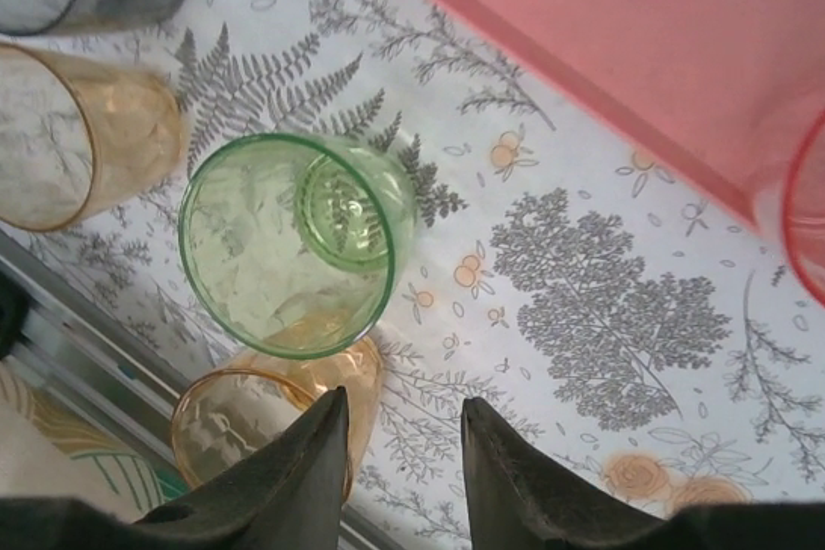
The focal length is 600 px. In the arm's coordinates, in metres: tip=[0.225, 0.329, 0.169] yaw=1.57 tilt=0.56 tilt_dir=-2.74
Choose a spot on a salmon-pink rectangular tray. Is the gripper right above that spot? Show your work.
Salmon-pink rectangular tray: pixel (677, 53)
Spot straight below the gripper: (486, 261)
Error right in the image: about 0.074 m
Error up in the image: about 0.092 m
Image right, in the arm's axes = (cos(yaw), sin(yaw)) = (cos(1.57), sin(1.57)) = (0.001, 1.000)
Image up, in the arm's axes = (-sin(yaw), cos(yaw)) = (-1.000, 0.001)
Move = error right * image right + error up * image up = 0.074 * (0.001, 1.000) + 0.092 * (-1.000, 0.001) = (-0.092, 0.074) m
Target = tip + move = (0.225, 0.329) + (-0.092, 0.074) = (0.133, 0.403) m
Length of the move = sqrt((-0.092)^2 + 0.074^2) = 0.118 m
Lined up (within 0.02 m)? 0.118 >= 0.02, so no
